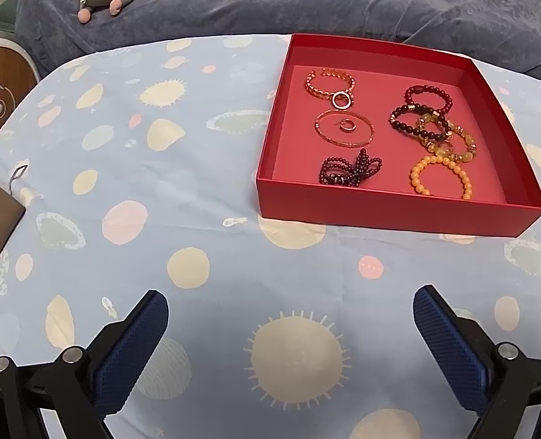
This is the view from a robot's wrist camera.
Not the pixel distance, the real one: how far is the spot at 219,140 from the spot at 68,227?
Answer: 178 mm
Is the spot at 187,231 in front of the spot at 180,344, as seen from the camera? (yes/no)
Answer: no
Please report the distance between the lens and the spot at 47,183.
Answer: 284 mm
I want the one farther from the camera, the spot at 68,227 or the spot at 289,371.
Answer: the spot at 68,227
